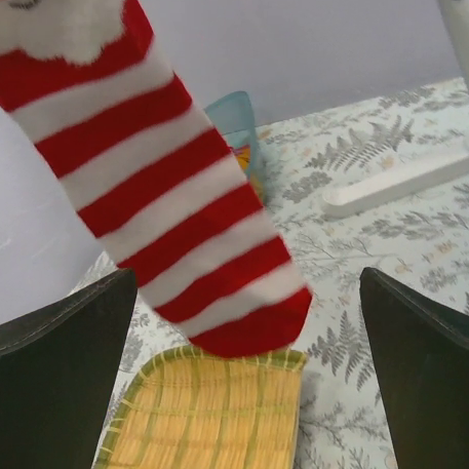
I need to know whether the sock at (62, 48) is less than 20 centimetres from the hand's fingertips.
Yes
